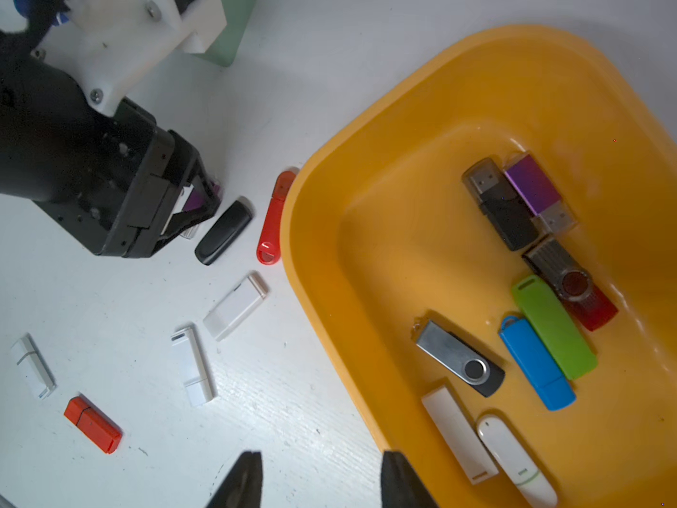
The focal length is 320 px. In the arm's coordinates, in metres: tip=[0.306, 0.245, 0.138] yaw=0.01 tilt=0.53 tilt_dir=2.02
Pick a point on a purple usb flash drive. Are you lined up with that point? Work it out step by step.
Purple usb flash drive: at (524, 172)
Where the gripper would land: (345, 399)
Gap right in the image ≈ 0.096 m
Gap up in the image ≈ 0.114 m
Image right, in the arm's axes = (cos(yaw), sin(yaw)) = (cos(0.01), sin(0.01)) = (1.000, 0.010)
Image up, in the arm's axes = (-sin(yaw), cos(yaw)) = (-0.010, 1.000)
Move = gap right · image right + gap up · image up = 0.096 · (1.000, 0.010) + 0.114 · (-0.010, 1.000) = (0.095, 0.115) m
Goal = tip + move = (0.306, 0.245) + (0.095, 0.115) = (0.401, 0.360) m
Distance to move = √(0.095² + 0.115²) = 0.149 m
Lined up (within 0.02 m)? 0.149 ≥ 0.02, so no
